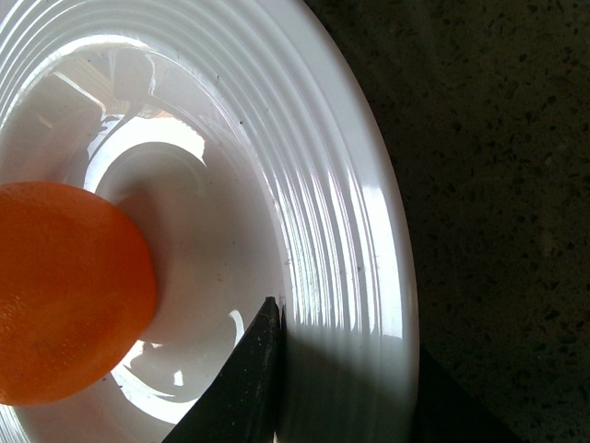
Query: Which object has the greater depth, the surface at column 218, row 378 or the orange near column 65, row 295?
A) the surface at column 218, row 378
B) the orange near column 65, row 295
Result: B
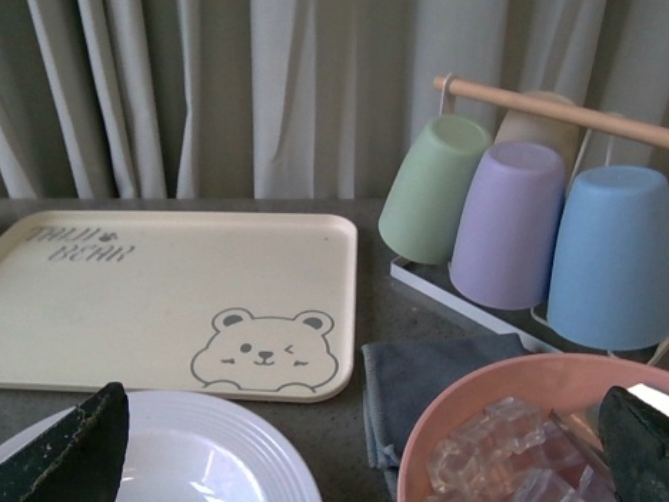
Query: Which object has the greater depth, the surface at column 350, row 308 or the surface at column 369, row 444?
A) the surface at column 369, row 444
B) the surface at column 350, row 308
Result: B
